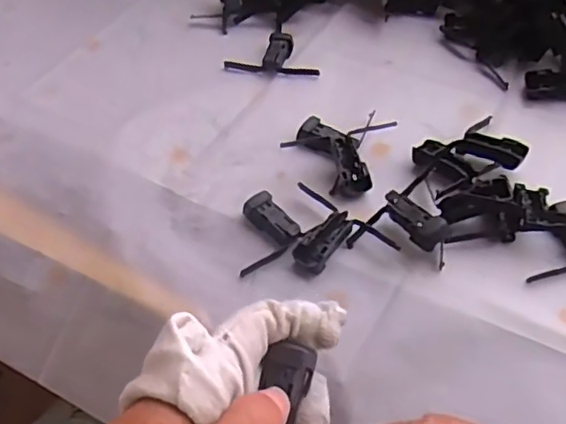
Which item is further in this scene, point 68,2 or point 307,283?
point 68,2

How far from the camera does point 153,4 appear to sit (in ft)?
1.948

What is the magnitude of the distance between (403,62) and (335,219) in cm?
19.0

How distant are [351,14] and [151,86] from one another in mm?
200

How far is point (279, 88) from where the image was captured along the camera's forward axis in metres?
0.513

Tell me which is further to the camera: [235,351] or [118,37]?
[118,37]

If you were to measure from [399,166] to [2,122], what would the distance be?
1.032 ft

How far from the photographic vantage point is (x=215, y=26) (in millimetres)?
573

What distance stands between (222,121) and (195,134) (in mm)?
25

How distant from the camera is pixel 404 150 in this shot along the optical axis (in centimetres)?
46.2

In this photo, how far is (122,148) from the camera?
46.6cm

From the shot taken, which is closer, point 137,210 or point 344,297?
point 344,297

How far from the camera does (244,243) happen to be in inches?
16.41

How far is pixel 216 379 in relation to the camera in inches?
9.44

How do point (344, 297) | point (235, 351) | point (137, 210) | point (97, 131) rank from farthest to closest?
point (97, 131)
point (137, 210)
point (344, 297)
point (235, 351)

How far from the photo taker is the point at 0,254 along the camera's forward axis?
422 millimetres

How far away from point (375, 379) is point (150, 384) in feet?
0.497

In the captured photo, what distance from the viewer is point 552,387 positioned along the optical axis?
343 millimetres

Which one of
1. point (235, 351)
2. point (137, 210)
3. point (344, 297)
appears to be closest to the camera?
point (235, 351)

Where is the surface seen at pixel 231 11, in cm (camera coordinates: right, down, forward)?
(-4.8, -18.6, 57.3)

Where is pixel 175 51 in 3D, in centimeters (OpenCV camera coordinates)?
(-9.6, -14.3, 55.0)

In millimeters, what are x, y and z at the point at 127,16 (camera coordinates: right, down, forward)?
(-147, -185, 584)

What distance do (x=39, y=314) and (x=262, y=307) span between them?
0.682 ft
